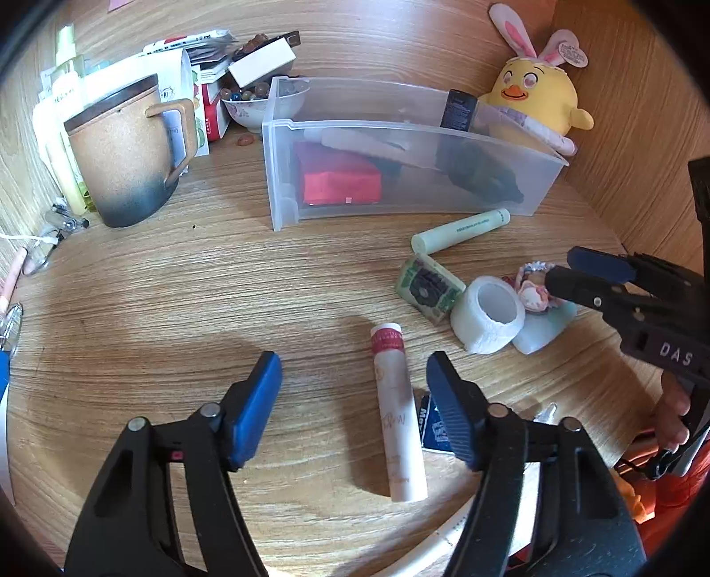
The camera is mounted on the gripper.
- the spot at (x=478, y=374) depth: 5.2 inches
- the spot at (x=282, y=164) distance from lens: 5.6 inches
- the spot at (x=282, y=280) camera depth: 6.1 inches
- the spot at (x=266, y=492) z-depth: 3.4 inches
